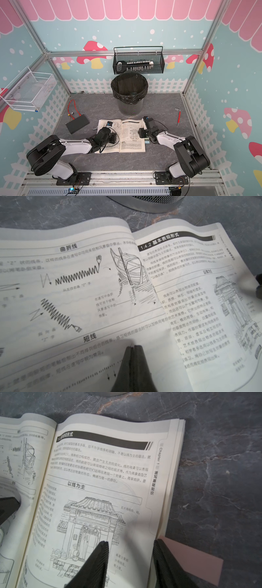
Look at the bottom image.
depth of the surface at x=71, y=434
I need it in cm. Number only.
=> 14.3
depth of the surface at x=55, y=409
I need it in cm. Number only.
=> 19.6
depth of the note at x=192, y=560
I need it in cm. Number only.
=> 10.5
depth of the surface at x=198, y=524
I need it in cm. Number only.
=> 10.7
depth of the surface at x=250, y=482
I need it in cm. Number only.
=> 9.8
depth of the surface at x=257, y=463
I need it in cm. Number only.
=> 9.7
